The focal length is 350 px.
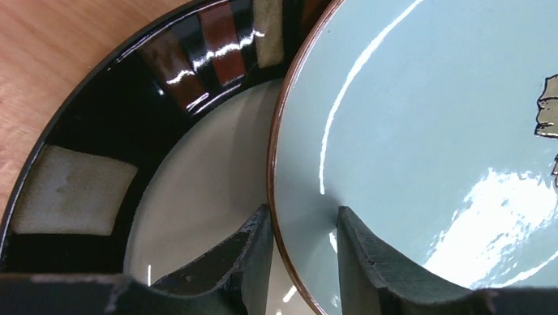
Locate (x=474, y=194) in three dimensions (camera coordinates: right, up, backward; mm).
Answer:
(88, -17, -151)

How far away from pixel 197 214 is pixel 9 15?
84 millimetres

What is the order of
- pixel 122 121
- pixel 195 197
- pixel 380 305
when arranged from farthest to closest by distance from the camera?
pixel 195 197 > pixel 122 121 > pixel 380 305

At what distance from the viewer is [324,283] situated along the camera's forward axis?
0.485 ft

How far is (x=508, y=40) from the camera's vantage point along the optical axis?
0.438 feet

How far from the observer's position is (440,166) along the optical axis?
0.477ft

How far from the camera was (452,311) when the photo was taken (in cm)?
4.0

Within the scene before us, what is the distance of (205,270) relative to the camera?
0.08 metres

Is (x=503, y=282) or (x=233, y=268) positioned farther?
(x=503, y=282)

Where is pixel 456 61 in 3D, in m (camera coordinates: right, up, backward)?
(0.070, 0.038, -0.134)

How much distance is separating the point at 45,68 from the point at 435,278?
12.7 cm

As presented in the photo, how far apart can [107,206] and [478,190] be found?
148 millimetres

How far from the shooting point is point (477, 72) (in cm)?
13.6

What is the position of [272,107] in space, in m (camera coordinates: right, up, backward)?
(-0.002, 0.020, -0.143)

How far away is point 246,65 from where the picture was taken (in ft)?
0.42

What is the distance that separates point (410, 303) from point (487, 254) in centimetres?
14.1

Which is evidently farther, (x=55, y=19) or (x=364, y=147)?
(x=364, y=147)

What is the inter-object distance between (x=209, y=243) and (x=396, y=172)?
82mm

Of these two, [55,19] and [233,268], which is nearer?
[233,268]

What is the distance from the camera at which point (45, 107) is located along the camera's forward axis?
11.8 cm

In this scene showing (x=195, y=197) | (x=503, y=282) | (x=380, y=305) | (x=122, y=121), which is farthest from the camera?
(x=503, y=282)

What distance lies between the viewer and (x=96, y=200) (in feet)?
0.37

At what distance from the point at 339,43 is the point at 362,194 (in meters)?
0.06
